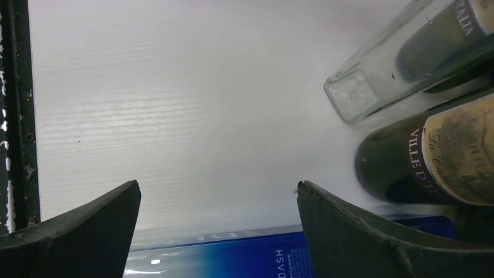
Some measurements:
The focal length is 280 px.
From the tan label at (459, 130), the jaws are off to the left as seen in the photo.
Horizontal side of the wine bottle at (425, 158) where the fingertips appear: left
